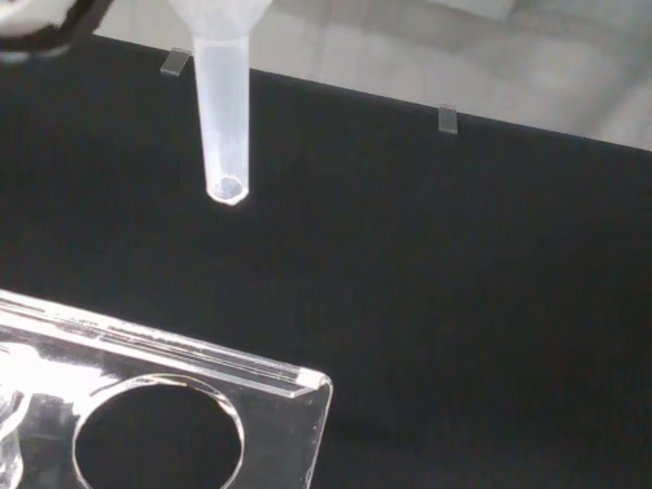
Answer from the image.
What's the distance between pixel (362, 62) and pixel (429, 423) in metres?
0.653 metres
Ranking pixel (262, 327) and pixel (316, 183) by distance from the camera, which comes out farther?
pixel (316, 183)
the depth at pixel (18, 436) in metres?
0.210 metres
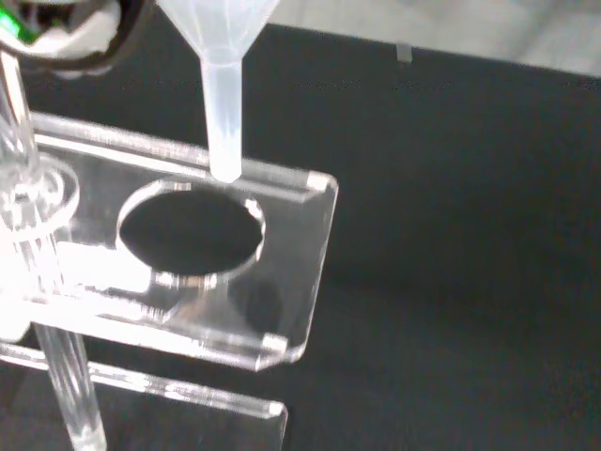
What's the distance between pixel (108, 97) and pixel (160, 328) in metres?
0.438 metres
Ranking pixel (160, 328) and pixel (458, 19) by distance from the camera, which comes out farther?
pixel (458, 19)
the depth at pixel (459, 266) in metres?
0.449 metres
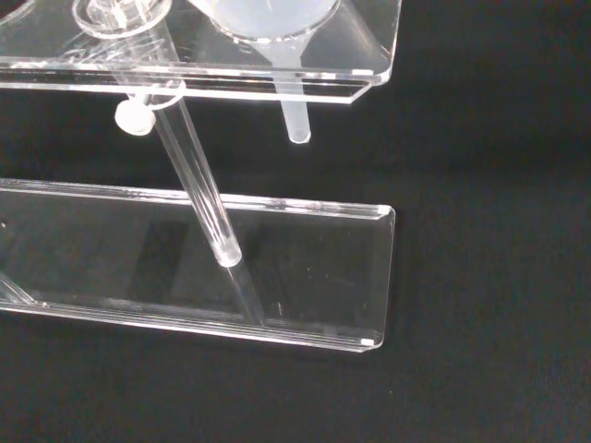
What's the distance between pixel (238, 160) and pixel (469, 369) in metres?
0.206 metres
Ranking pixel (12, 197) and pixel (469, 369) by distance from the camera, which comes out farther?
pixel (12, 197)
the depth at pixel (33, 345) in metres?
0.333 metres
